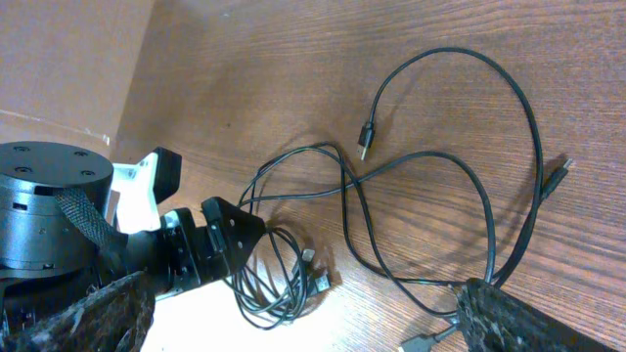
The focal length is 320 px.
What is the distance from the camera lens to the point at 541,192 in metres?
0.204

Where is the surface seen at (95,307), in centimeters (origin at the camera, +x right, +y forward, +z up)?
(-4.8, 7.0, -2.9)

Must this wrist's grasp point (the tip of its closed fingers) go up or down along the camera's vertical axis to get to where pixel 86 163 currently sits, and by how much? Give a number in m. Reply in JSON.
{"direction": "up", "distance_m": 0.042}

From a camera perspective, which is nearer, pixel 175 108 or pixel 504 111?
pixel 504 111

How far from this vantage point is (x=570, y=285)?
187 millimetres

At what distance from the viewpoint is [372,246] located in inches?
10.79

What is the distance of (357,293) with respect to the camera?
0.275m

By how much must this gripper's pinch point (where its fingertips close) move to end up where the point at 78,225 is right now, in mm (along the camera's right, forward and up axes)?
(-125, 75, 8)

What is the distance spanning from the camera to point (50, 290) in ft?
0.595

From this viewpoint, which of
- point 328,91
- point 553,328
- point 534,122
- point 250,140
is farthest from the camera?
point 250,140

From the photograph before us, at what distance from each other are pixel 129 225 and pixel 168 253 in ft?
0.208

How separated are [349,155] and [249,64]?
23.9 centimetres

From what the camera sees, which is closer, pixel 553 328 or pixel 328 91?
pixel 553 328

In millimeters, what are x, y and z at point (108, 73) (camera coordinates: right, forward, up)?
(-471, 733, 237)

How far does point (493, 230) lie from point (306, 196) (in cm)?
17.5

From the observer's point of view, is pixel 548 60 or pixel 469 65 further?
pixel 469 65

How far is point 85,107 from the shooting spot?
0.714 metres

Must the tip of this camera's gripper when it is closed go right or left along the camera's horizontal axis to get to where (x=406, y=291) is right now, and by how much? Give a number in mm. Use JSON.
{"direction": "right", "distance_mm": 75}

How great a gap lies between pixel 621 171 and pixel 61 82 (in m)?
0.891

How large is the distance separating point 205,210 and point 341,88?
0.184m

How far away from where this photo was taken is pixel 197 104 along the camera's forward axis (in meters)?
0.534

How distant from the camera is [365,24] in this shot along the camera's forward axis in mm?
331

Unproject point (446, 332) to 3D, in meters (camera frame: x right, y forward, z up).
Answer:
(0.096, 0.222, -0.111)

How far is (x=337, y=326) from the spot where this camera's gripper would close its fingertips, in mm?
211

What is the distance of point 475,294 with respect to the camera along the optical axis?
0.285ft

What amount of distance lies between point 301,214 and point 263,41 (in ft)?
0.859

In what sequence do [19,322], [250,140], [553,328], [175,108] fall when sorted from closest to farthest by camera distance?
[553,328] → [19,322] → [250,140] → [175,108]
